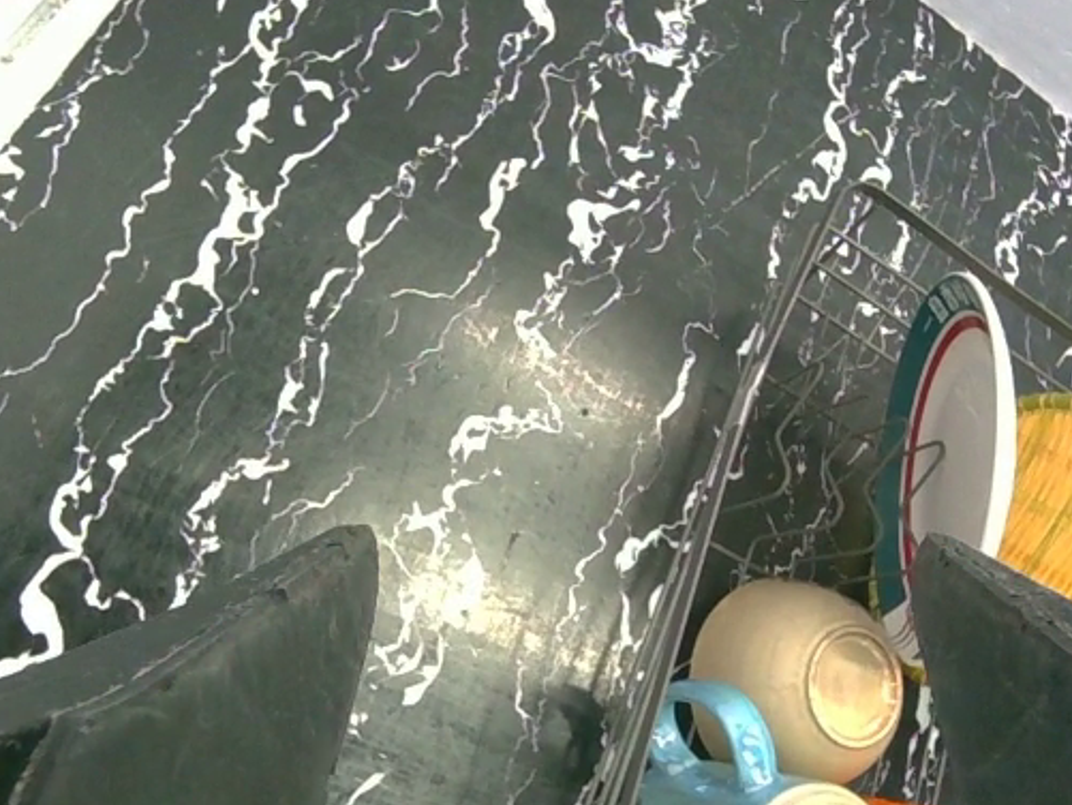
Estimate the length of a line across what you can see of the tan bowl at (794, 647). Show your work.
True size ≈ 10.7 cm
Edges: (731, 594), (883, 750)
Size in the image = √((883 - 731)² + (750 - 594)²) = 218 px
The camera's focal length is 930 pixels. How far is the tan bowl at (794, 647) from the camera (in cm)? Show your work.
Distance from the camera = focal length · true size / size in the image = 930 · 10.7 / 218 = 45.6 cm
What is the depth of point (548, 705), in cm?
47.0
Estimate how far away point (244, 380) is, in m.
0.44
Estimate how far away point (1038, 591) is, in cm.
11.1
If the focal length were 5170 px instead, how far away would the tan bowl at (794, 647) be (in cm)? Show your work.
Distance from the camera = focal length · true size / size in the image = 5170 · 10.7 / 218 = 253.8 cm
